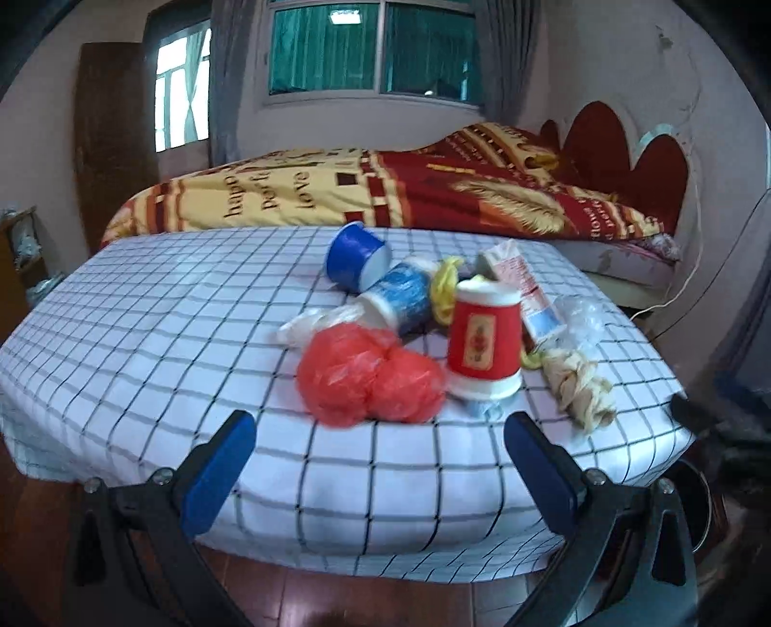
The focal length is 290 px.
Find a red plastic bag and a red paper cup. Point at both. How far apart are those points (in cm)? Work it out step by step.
Red plastic bag: at (354, 373), depth: about 19.6 cm
Red paper cup: at (485, 332), depth: about 19.8 cm
Difference in the image plane: about 9.6 cm
Depth difference = 19.8 - 19.6 = 0.2 cm
Distance = sqrt(difference in the image plane^2 + depth difference^2) = sqrt(9.6^2 + 0.2^2) = 9.6 cm
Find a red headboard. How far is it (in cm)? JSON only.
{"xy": [595, 151], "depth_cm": 97.8}
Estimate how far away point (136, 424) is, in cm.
18.3
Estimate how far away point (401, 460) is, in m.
0.19
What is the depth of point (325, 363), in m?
0.20
